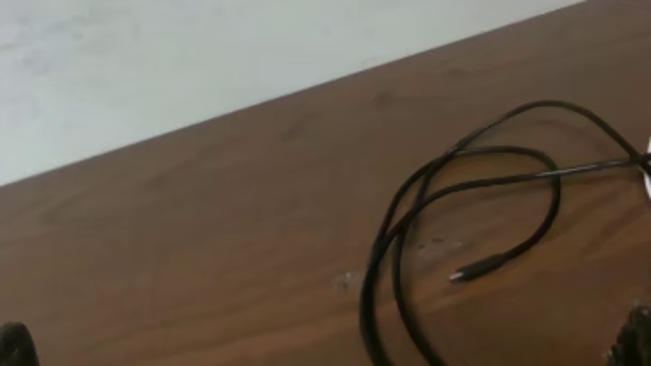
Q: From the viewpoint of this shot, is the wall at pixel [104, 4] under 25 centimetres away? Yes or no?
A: No
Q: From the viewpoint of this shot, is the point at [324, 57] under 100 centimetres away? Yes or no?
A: Yes
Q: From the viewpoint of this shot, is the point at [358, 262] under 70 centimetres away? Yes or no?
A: Yes
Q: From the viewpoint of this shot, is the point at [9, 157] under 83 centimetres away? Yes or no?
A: Yes
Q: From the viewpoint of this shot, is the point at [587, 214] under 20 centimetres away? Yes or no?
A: No
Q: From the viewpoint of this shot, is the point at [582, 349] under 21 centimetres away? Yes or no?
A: No
